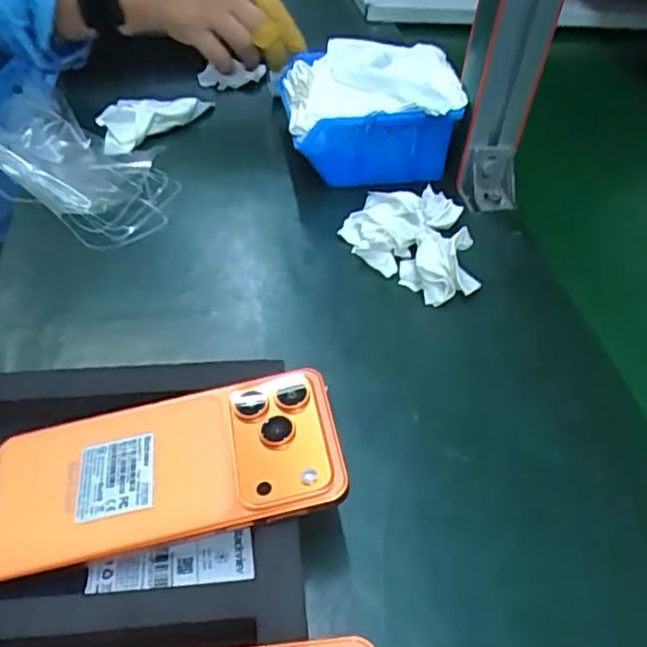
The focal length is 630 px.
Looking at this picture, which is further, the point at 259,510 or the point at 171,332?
the point at 171,332

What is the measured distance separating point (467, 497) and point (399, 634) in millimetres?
80

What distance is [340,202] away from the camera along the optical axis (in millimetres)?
501

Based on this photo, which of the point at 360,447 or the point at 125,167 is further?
the point at 125,167

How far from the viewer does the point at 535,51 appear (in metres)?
0.460

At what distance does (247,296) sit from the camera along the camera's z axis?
0.423m

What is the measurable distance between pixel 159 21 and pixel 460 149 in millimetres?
285

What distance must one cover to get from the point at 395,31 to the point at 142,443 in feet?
2.002

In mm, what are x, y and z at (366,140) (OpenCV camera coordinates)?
(34, -144, 491)

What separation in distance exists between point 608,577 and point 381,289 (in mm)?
221

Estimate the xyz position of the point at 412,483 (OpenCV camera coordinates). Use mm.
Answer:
(47, 85, 331)

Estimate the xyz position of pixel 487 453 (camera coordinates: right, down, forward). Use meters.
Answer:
(0.090, 0.072, 0.347)

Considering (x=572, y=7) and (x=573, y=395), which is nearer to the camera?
(x=573, y=395)

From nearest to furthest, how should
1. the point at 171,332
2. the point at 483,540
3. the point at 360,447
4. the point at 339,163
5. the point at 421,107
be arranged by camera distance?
the point at 483,540 → the point at 360,447 → the point at 171,332 → the point at 421,107 → the point at 339,163

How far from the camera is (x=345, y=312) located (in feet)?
1.373

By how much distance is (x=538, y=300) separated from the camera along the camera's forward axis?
440 millimetres

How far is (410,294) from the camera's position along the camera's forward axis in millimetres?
429

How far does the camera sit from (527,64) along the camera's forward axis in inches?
18.06

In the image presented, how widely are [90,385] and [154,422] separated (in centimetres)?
4.5

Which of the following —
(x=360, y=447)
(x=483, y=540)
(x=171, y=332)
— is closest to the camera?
(x=483, y=540)

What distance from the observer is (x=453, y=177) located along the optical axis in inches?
20.89

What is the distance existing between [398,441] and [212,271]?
0.183 m

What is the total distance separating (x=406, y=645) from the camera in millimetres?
273
